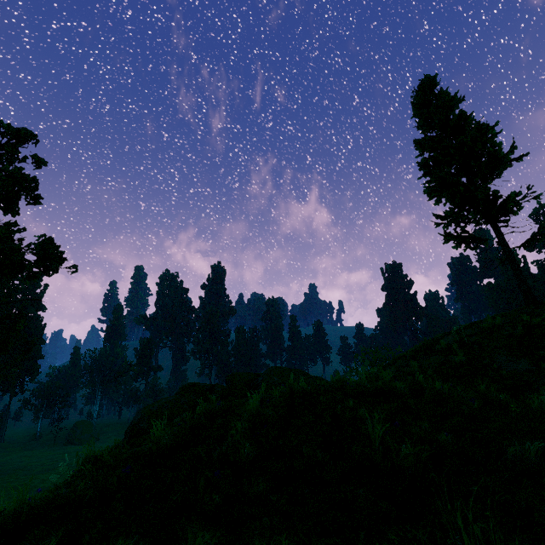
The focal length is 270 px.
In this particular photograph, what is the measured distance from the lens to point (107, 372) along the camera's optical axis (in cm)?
7806

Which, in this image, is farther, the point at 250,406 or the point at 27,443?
the point at 27,443

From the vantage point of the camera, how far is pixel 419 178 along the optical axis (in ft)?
57.6

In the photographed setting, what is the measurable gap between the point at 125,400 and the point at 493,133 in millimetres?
94588

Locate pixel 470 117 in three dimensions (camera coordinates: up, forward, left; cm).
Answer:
(893, 1575, -1144)

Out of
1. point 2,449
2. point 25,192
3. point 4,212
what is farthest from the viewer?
point 2,449

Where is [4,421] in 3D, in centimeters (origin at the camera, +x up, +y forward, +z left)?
(-3640, 6675, 6560)

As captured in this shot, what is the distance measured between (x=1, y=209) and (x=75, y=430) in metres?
69.3

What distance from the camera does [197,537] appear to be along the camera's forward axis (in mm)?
2037

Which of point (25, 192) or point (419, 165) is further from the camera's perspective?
point (25, 192)

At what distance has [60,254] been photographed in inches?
817

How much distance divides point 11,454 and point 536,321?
91.1 metres

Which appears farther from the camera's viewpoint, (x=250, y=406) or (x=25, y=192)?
(x=25, y=192)

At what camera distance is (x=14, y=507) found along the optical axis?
3.43m

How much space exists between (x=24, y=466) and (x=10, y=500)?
1881 cm

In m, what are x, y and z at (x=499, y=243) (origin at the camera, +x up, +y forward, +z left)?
(1.55, 14.42, -12.01)

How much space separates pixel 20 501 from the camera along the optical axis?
3.50 metres

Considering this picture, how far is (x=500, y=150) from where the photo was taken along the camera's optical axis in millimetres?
14188

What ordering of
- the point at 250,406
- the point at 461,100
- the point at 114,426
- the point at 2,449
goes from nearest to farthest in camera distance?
1. the point at 250,406
2. the point at 461,100
3. the point at 2,449
4. the point at 114,426

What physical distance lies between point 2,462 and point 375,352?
233ft

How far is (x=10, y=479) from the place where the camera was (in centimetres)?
4059

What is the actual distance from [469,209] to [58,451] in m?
81.4

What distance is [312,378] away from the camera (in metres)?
12.1
